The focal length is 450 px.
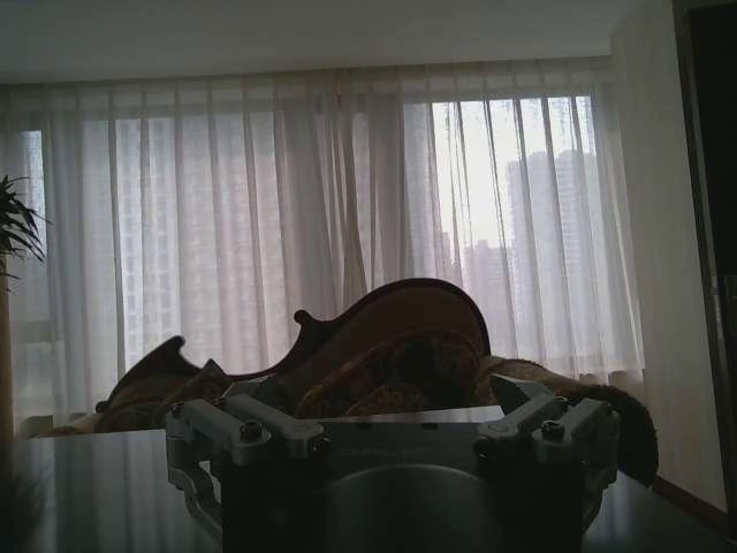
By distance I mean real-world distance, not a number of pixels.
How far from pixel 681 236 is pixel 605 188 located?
0.94 metres

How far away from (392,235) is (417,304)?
30.42 inches

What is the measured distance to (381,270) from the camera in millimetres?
2583

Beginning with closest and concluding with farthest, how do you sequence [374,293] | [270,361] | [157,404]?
[157,404] → [374,293] → [270,361]

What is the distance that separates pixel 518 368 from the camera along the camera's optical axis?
1542 millimetres

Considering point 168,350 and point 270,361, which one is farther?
point 270,361

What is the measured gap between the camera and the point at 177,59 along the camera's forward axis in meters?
2.25

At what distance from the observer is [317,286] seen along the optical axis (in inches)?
100.45

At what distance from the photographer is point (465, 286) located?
2574mm

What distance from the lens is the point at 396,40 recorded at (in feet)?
7.19

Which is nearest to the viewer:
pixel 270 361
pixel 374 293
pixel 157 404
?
pixel 157 404

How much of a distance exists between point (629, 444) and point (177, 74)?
2.61 metres

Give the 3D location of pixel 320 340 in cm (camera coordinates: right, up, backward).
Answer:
(-18.5, -26.3, -195.2)

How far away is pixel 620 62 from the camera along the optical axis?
2.11 meters

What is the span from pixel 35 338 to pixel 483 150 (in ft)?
9.09

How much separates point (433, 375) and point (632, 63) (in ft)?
5.50

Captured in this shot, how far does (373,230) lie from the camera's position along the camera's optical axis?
2595 millimetres

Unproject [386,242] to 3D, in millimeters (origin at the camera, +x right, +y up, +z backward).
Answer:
(131, 215, -2594)

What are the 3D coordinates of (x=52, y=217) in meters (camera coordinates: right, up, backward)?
(-1.766, 0.356, -2.527)

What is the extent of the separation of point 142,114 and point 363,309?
1.78 m

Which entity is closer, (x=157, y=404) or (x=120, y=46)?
(x=157, y=404)

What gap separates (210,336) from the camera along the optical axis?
2.52 meters

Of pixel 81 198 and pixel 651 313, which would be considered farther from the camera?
pixel 81 198
